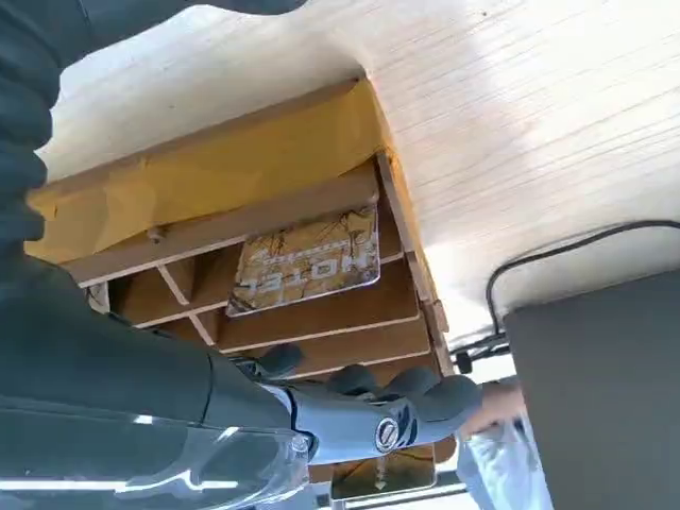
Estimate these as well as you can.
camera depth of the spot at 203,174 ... 21 cm.
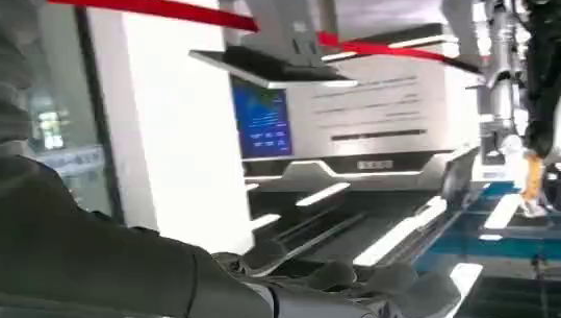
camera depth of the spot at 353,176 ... 773 cm.
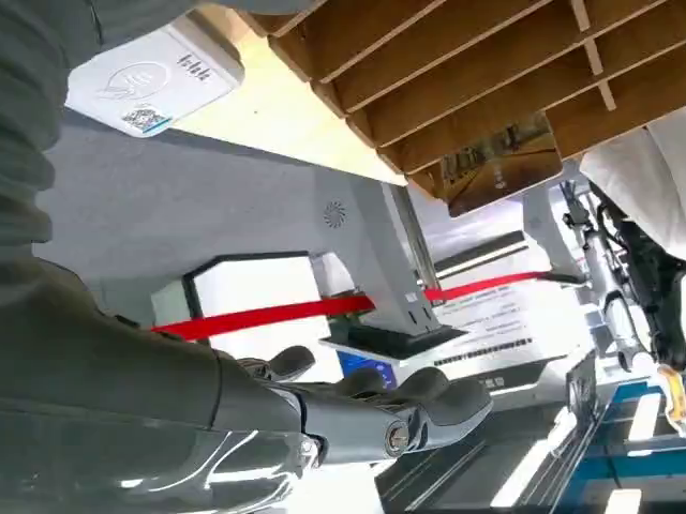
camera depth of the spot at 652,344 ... 180 cm.
